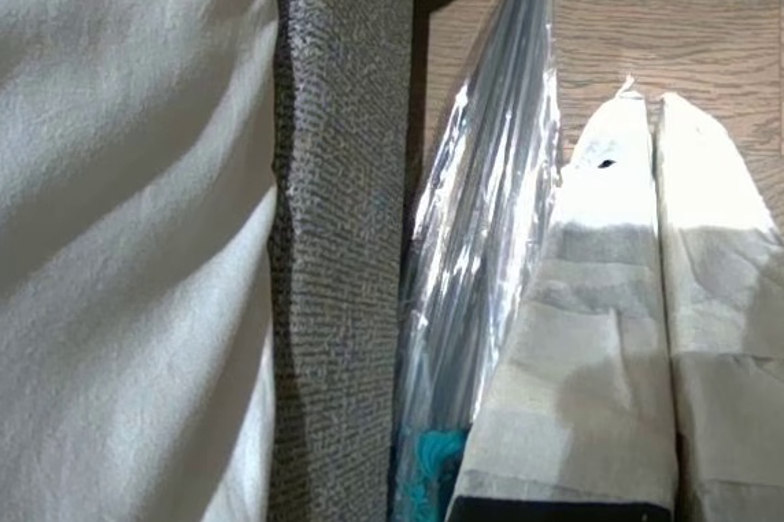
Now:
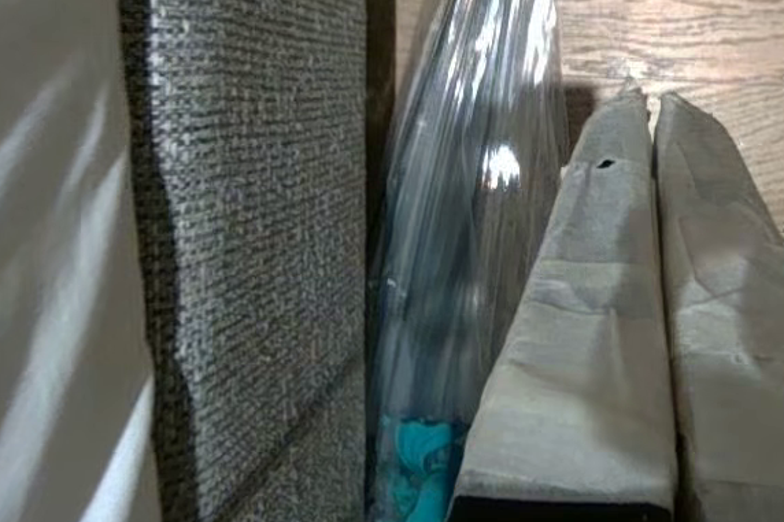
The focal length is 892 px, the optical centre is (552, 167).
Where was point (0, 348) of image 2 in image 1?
[218, 68]
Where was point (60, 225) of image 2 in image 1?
[248, 27]
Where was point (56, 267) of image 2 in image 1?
[244, 50]
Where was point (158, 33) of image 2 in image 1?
out of view
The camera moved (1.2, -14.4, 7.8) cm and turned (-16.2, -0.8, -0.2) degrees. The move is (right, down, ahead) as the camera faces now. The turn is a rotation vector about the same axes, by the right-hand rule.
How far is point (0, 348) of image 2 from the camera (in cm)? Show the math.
In image 1: (218, 68)
Lens distortion: small
With the camera's turn undone = (218, 68) rotated by (16.2, 0.8, 0.2) degrees = (208, -203)
Parallax in y = -203 - 348 = -551 px
Pixels from centre = -203 - 167 = -370 px
Depth = (focal length * move down - pixels from centre * move ahead) / parallax = (892 * (-14.4) - (-370) * 7.8) / (-551) = (-12844.8 - (-2886)) / (-551) = -9958.8 / (-551) = 18.1 cm
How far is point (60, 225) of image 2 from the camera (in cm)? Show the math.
In image 1: (248, 27)
Lens distortion: small
With the camera's turn undone = (248, 27) rotated by (16.2, 0.8, 0.2) degrees = (236, -251)
Parallax in y = -251 - 225 = -476 px
Pixels from centre = -251 - 167 = -418 px
Depth = (focal length * move down - pixels from centre * move ahead) / parallax = (892 * (-14.4) - (-418) * 7.8) / (-476) = (-12844.8 - (-3260.4)) / (-476) = -9584.4 / (-476) = 20.1 cm
